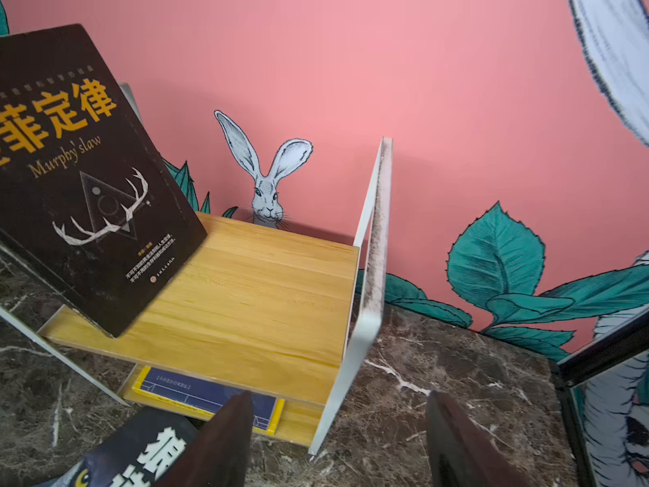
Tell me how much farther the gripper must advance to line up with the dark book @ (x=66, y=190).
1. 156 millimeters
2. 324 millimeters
1
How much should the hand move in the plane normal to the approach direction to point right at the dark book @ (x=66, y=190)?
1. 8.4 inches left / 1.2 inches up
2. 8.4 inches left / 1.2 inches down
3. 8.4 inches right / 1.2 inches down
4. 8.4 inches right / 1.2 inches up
1
